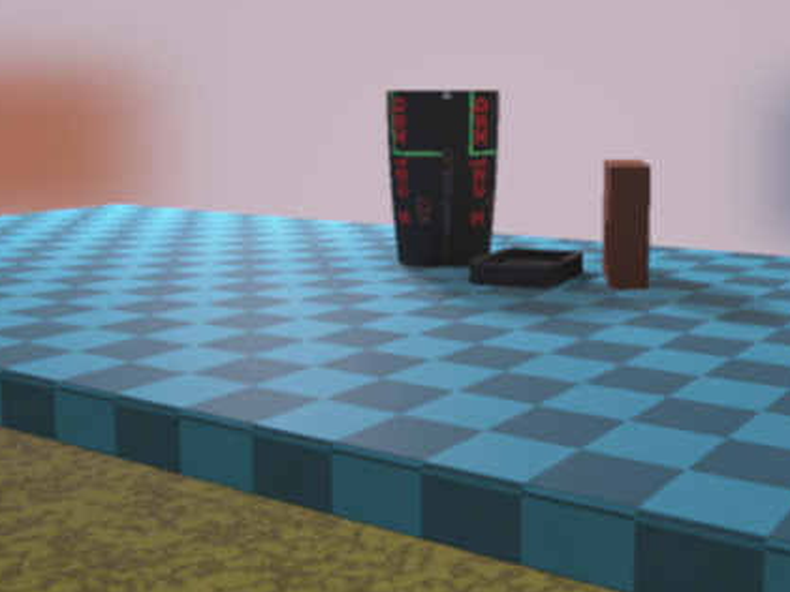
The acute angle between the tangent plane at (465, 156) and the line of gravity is 2 deg.
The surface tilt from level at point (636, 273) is 90 deg.
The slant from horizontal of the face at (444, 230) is 85 deg.
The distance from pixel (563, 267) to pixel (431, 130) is 5.9 inches.
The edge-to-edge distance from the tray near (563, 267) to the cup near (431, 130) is 0.8 inches.
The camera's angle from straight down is 80 deg.
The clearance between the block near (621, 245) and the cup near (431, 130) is 3.4 inches.
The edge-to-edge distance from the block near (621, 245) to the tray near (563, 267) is 0.6 inches.
